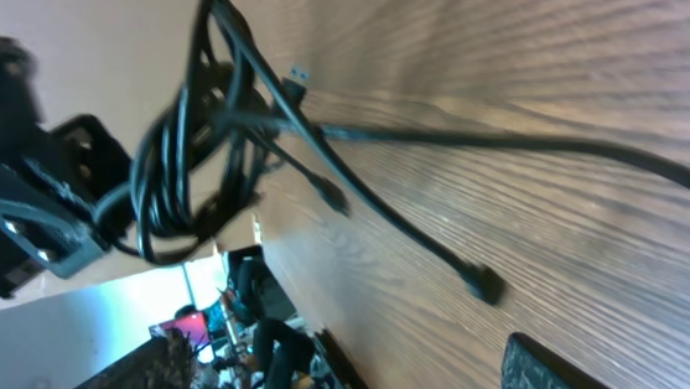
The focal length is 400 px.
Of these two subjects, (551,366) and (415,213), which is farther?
(415,213)

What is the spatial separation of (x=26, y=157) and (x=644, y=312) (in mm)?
302

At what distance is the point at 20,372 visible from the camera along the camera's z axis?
3181mm

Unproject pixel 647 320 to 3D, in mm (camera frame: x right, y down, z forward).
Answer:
(128, 53, 164)

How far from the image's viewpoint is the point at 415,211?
313 millimetres

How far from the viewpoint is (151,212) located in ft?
0.60

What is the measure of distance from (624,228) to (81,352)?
4.13 meters

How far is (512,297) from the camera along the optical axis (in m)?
0.23

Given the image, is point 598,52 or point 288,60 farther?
point 288,60

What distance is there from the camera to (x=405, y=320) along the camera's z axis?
1.207ft

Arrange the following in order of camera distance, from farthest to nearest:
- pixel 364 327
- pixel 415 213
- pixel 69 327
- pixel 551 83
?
pixel 69 327 → pixel 364 327 → pixel 415 213 → pixel 551 83

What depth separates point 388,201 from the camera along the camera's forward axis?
0.35 meters

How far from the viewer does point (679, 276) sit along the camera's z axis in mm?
150

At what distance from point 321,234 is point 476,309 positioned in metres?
0.30

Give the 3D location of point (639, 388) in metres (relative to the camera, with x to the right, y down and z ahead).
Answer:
(0.131, 0.086, 0.172)

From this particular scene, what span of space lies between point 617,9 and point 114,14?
2.909ft

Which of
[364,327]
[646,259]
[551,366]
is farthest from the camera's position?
[364,327]

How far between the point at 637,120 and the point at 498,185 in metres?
0.08

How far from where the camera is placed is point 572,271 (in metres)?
0.19

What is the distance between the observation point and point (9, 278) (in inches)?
8.89

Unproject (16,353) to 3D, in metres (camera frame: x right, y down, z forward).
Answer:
(-2.567, 1.248, 3.148)

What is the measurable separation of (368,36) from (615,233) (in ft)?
0.76

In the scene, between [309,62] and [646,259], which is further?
[309,62]
